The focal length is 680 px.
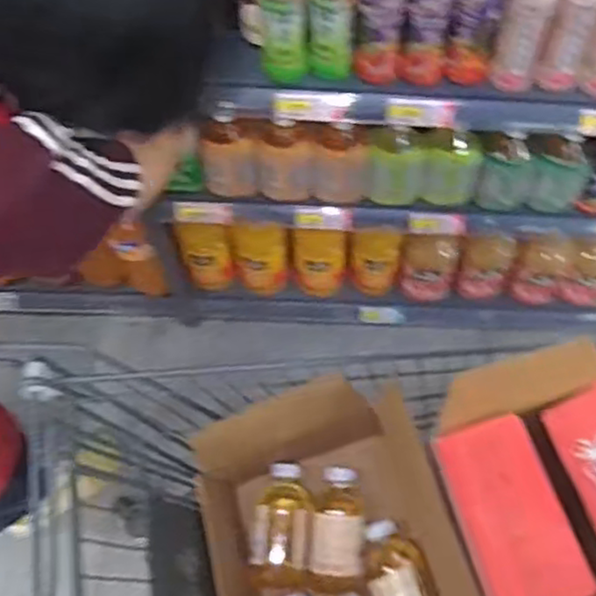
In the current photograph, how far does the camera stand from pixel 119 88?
638 millimetres

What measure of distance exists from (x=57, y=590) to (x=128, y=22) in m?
0.472

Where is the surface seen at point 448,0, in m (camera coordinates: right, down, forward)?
(0.196, -0.390, 0.826)

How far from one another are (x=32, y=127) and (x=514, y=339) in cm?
122.7

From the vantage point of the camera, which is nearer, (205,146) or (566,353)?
(566,353)

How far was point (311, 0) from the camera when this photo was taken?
860 mm

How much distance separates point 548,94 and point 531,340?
729 millimetres

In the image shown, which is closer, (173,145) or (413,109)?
(173,145)

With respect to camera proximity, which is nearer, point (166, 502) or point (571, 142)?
point (166, 502)

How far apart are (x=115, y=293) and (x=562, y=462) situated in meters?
1.101

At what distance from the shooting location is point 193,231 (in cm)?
141.5

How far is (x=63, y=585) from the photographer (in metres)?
0.615

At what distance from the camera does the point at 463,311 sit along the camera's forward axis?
1523 mm

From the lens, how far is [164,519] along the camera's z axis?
0.792 m

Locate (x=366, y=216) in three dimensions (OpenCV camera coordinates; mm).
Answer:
(127, -151, 1220)

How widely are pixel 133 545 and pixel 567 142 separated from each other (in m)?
0.829

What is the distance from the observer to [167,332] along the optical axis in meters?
1.599

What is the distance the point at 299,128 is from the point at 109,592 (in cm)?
70.2

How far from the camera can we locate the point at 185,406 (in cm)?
84.3

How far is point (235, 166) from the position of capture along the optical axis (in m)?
1.162

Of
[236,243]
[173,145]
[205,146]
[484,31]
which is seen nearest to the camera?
[173,145]

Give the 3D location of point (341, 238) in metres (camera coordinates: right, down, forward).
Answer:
(0.096, -0.130, 1.451)

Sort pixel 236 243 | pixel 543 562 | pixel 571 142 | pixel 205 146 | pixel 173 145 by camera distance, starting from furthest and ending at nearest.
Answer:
pixel 236 243 → pixel 205 146 → pixel 571 142 → pixel 173 145 → pixel 543 562
